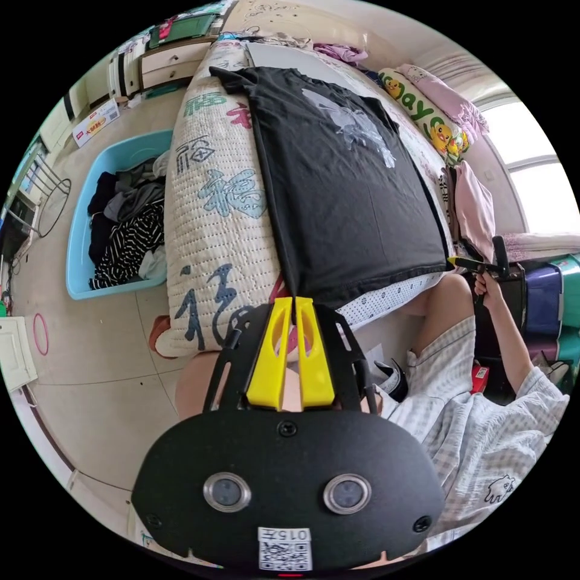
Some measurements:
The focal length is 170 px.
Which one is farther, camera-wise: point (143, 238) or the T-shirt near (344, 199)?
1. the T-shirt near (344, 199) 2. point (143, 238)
2
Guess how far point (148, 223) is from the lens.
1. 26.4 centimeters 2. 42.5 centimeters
2
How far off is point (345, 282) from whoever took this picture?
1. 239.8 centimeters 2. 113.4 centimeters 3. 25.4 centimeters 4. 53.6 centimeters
3
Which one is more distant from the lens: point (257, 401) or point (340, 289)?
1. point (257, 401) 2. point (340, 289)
2
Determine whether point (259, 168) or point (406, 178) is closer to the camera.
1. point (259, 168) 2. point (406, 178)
1
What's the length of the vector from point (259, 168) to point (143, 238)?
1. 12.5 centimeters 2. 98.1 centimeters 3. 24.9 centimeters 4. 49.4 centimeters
4
